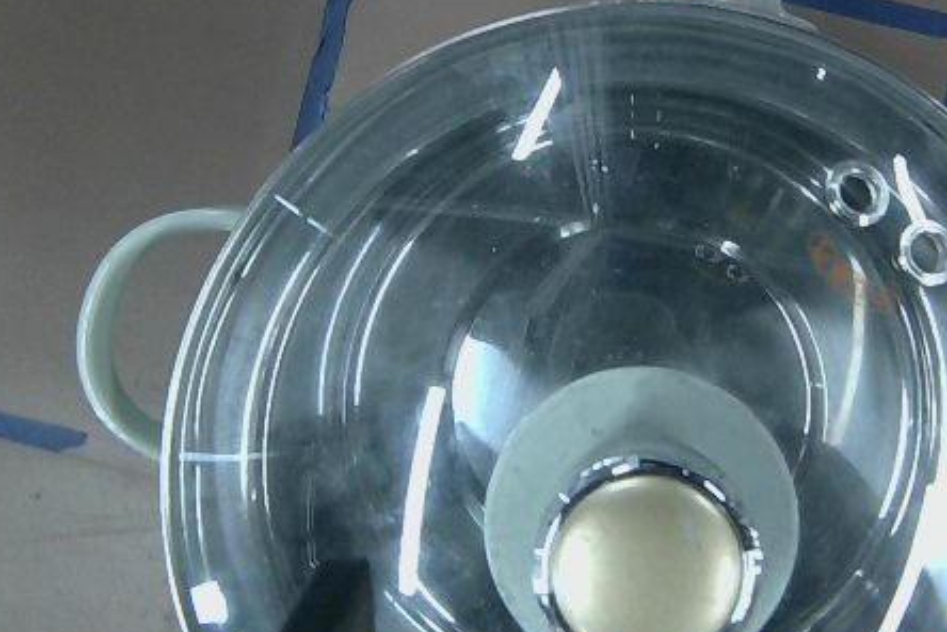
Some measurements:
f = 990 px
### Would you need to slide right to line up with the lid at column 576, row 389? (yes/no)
No.

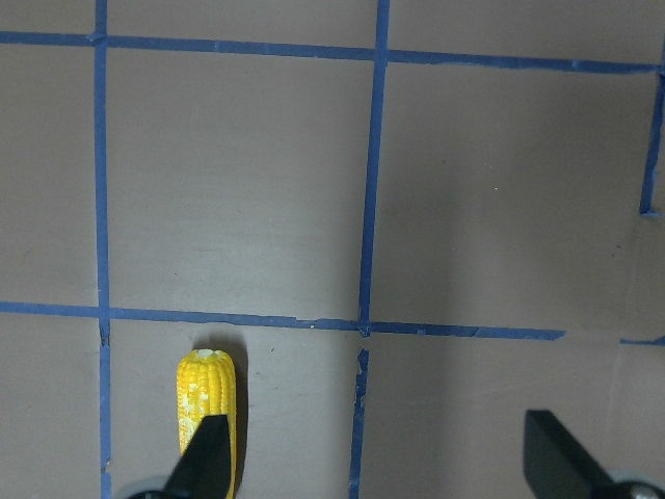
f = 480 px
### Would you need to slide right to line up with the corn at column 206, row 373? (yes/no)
No.

